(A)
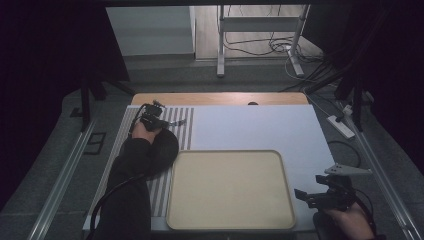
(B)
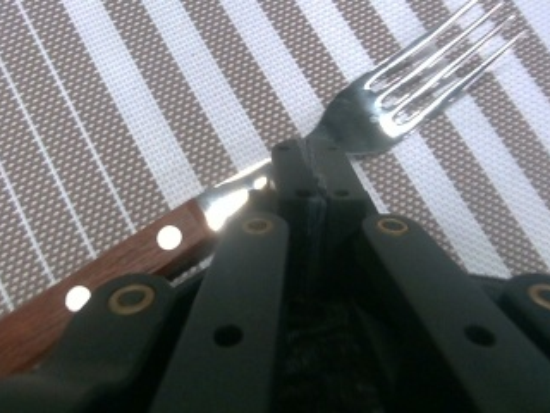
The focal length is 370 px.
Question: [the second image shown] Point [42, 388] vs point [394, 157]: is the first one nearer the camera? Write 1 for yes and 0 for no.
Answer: 1

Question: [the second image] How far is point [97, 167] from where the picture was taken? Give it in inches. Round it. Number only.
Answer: 4

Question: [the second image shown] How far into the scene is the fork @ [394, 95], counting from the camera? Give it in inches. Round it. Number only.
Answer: 5

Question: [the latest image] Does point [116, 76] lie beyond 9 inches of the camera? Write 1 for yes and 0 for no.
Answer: 0

